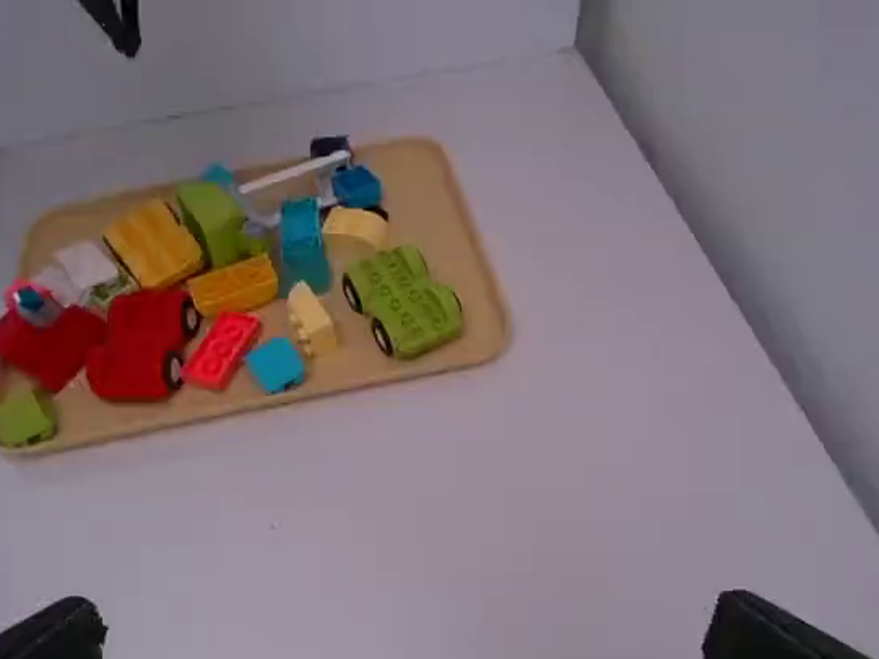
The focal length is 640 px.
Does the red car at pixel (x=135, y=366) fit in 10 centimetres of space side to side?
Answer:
yes
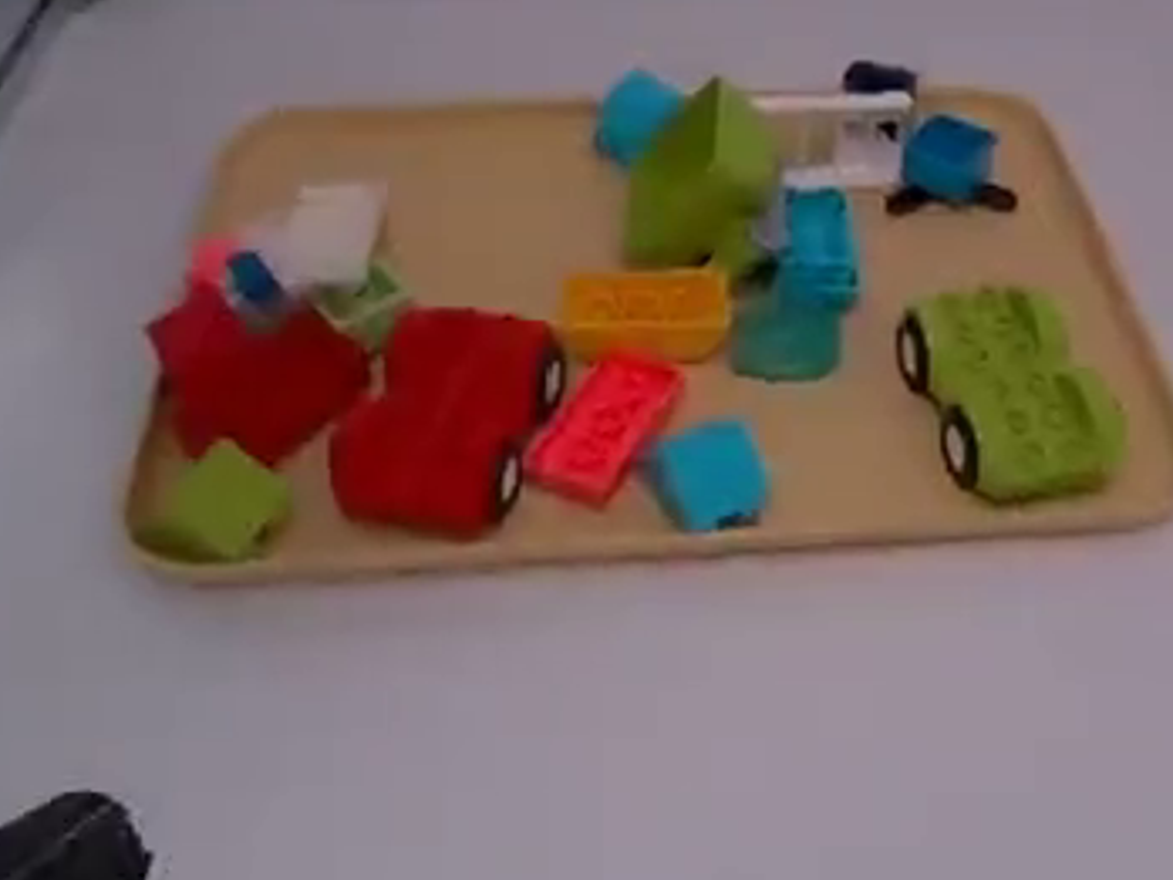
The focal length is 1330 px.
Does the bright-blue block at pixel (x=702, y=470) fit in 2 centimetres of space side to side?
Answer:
no
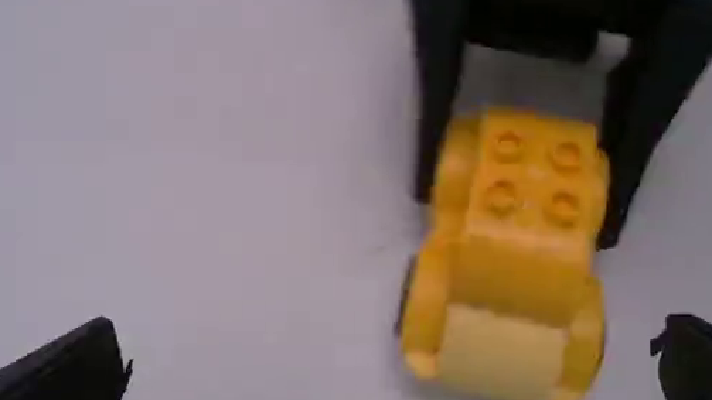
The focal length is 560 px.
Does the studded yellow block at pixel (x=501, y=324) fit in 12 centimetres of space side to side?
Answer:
yes
